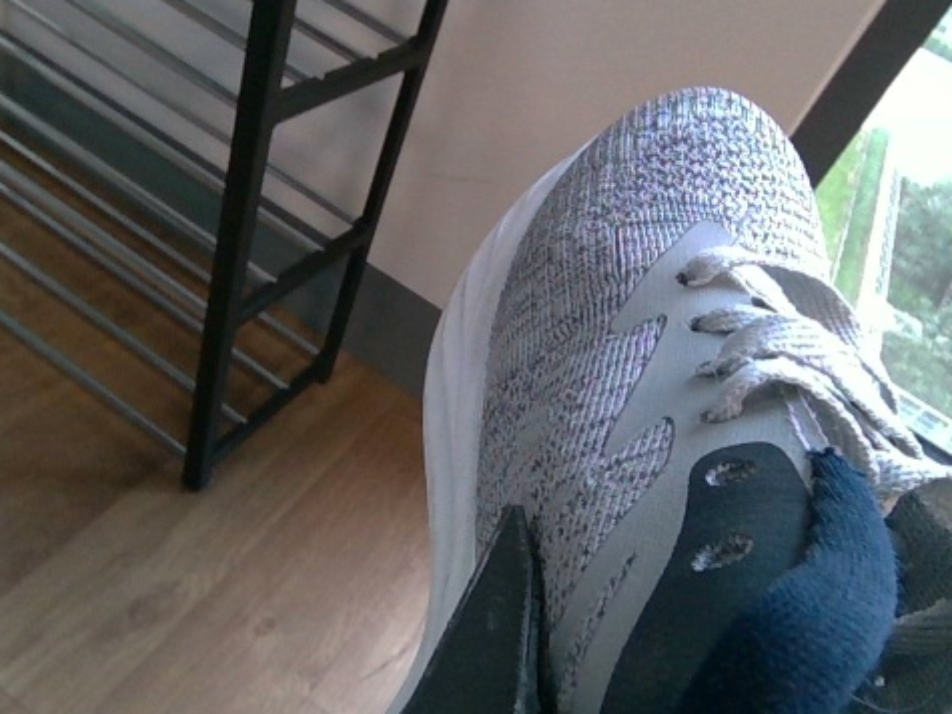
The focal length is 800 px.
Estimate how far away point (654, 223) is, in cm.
13.9
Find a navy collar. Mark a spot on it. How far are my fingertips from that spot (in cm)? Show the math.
Where the fingertips would meet: pixel (546, 531), depth ≈ 10.0 cm
Navy collar: pixel (784, 664), depth ≈ 6.1 cm
Forward = object depth − fingertip depth = 6.1 − 10.0 = -3.9 cm
Right of the fingertips ≈ 1.5 cm
Down from the fingertips ≈ 0.2 cm
Straight-line distance = √(forward² + right² + down²) = √((-3.9)² + 1.5² + 0.2²) = 4.2 cm
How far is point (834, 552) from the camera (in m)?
0.069
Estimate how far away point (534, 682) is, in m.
0.072
